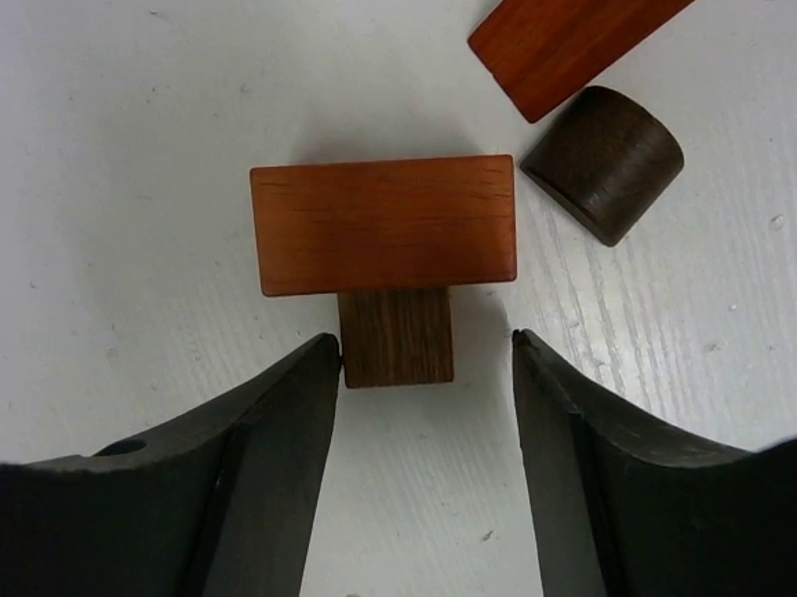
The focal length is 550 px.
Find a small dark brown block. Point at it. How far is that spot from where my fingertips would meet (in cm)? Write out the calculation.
Where the fingertips would meet: pixel (424, 340), depth ≈ 14.9 cm
Small dark brown block: pixel (396, 337), depth ≈ 14.1 cm
Forward = object depth - fingertip depth = 14.1 - 14.9 = -0.8 cm
Right of the fingertips ≈ -0.7 cm
Down from the fingertips ≈ -0.2 cm
Distance = √(forward² + right² + down²) = √((-0.8)² + (-0.7)² + (-0.2)²) = 1.1 cm
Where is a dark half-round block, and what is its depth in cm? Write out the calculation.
Pixel: (607, 163)
Opposite edges: (559, 117), (653, 202)
Apparent size = √((653 - 559)² + (202 - 117)²) = 127 px
Actual size ≈ 3.3 cm
Depth = focal length · actual size / apparent size = 550 · 3.3 / 127 = 14.3 cm
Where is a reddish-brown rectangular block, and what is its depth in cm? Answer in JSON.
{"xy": [382, 225], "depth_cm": 12.1}
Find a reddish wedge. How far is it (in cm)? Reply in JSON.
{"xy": [601, 18], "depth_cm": 12.1}
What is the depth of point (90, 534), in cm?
5.2
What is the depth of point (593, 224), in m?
0.139
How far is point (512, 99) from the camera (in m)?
0.144
